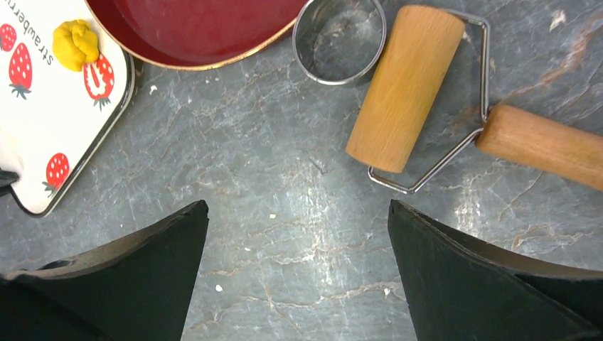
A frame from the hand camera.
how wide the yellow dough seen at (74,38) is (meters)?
~0.045 meters

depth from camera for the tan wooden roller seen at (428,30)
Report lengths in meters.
~0.168 meters

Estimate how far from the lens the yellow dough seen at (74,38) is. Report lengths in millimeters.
~296 millimeters

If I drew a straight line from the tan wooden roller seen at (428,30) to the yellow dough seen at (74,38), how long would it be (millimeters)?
~321 millimeters

